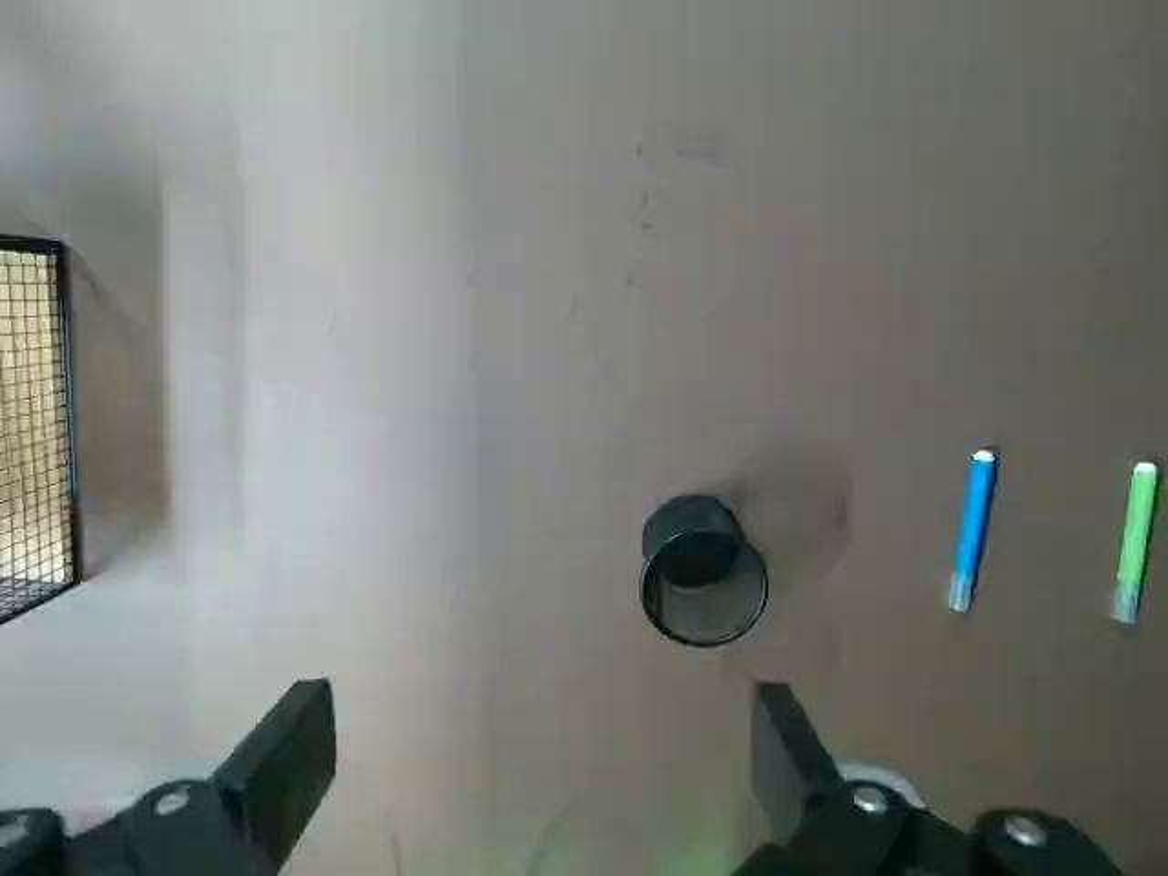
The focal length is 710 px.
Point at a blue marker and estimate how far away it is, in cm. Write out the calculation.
Position in the image: (982, 469)
Edge pixels: (958, 612), (986, 450)
Span in pixels = √((986 - 958)² + (612 - 450)²) = 164 px
Real span ≈ 13.9 cm
Distance = focal length · real span / span in pixels = 710 · 13.9 / 164 = 60.2 cm
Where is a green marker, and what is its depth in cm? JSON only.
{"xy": [1134, 542], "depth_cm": 56.0}
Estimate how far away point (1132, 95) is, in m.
0.503
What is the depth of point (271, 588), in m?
0.625
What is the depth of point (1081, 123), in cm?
50.9
